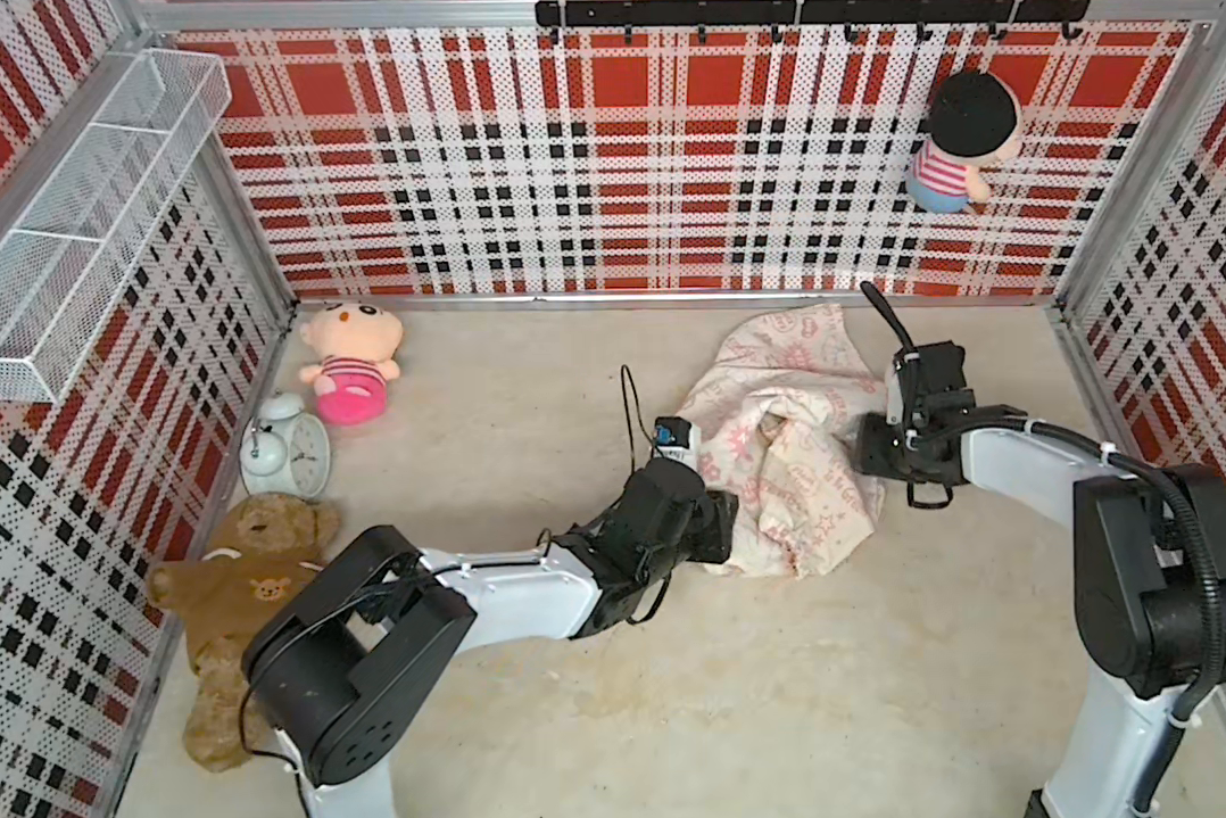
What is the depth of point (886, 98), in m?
1.034
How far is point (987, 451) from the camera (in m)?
0.700
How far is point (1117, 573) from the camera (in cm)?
52.4
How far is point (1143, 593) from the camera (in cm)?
52.1
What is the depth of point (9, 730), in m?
0.741
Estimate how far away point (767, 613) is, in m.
0.936
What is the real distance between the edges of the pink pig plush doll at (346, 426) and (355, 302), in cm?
16.7
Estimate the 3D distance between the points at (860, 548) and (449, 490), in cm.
49.2
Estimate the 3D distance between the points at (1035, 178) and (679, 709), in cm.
82.5
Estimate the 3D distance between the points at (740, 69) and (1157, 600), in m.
0.734
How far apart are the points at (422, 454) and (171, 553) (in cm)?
30.8
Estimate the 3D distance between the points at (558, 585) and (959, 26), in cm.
78.0
